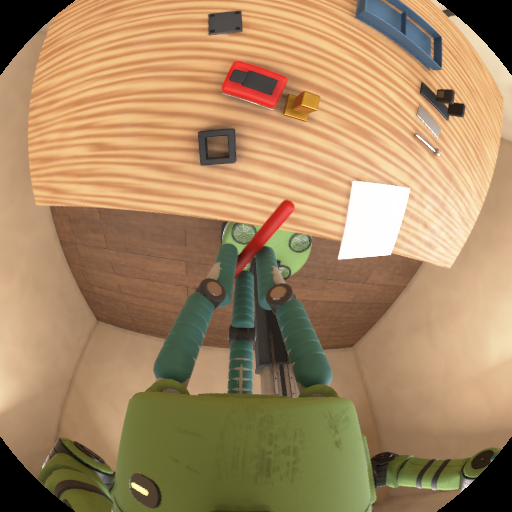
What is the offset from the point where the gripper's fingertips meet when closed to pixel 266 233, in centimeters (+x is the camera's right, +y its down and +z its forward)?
(1.4, -2.4, -1.3)

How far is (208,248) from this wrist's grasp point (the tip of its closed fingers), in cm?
124.9

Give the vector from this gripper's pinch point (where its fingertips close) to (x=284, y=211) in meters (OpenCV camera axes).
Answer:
(0.024, -0.036, -0.021)

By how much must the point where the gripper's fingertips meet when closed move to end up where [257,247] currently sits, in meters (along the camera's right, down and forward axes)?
(0.008, -0.015, -0.007)

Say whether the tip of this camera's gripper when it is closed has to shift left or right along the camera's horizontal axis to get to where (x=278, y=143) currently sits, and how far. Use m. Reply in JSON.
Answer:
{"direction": "right", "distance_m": 0.047}

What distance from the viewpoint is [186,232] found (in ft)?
4.088

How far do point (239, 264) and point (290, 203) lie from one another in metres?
0.054

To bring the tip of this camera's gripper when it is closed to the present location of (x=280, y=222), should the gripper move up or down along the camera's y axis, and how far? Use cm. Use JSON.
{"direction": "up", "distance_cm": 3.0}

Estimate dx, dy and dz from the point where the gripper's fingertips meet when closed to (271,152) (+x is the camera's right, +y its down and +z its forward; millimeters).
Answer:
(35, -194, 172)

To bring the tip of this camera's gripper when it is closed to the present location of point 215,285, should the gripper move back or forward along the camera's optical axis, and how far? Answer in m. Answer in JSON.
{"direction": "back", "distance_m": 0.041}

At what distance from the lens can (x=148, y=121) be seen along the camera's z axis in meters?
0.244

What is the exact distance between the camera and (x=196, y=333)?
0.065m

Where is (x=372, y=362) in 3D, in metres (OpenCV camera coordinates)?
(1.617, 1.478, 1.978)

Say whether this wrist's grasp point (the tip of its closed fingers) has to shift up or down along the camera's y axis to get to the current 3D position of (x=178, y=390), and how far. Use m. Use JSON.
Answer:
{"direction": "down", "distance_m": 0.031}

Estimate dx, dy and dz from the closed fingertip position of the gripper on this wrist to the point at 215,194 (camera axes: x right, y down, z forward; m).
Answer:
(-0.070, -0.128, 0.213)

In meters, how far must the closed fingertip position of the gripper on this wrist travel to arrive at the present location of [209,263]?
1.328

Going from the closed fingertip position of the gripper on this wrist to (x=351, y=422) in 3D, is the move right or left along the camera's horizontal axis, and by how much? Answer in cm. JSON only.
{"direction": "right", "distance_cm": 3.2}

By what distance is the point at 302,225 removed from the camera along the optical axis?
39.0cm
